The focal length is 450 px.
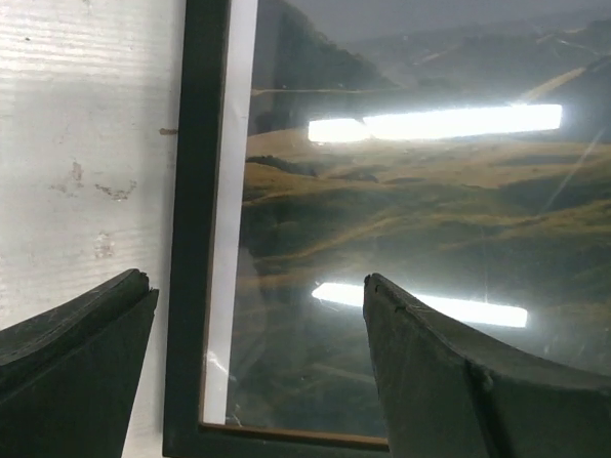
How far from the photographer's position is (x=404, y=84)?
9.49 inches

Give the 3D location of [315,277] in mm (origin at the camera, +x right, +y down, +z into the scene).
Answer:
(5, 28, 257)

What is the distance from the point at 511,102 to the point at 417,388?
0.20m

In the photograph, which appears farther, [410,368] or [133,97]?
[133,97]

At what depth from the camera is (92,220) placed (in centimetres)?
21.8

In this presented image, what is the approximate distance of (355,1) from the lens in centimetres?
23.4

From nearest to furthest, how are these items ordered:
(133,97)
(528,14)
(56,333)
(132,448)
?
(56,333), (133,97), (528,14), (132,448)

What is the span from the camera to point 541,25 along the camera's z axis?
23.8 cm

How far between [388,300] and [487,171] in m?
0.16

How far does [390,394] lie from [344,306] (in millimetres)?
143

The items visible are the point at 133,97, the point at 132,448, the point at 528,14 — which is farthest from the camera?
the point at 132,448

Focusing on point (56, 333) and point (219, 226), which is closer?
point (56, 333)

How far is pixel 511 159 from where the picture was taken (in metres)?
0.25

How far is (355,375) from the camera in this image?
0.872 feet

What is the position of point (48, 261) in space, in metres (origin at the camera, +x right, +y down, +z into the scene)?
(-0.129, 0.016, 0.212)

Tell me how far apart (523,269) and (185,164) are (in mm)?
194

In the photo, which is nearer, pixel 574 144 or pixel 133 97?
pixel 133 97

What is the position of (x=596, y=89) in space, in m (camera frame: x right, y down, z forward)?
(0.151, -0.073, 0.242)

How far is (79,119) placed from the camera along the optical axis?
20.4cm

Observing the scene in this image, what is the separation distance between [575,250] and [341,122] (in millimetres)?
147

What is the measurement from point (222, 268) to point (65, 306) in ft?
0.49

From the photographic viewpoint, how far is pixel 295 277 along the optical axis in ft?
0.84

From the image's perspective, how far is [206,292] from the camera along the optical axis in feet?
0.79
